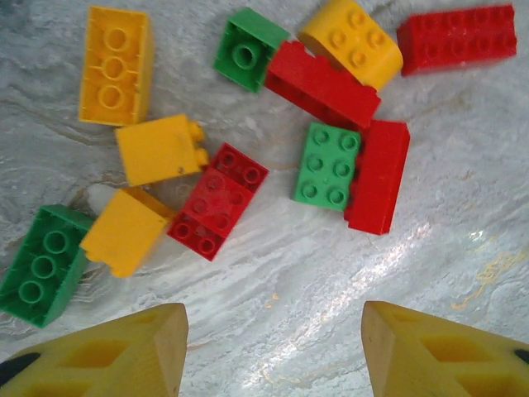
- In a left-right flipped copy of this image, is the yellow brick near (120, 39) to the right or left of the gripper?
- right
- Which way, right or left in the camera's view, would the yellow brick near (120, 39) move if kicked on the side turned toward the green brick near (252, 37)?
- left
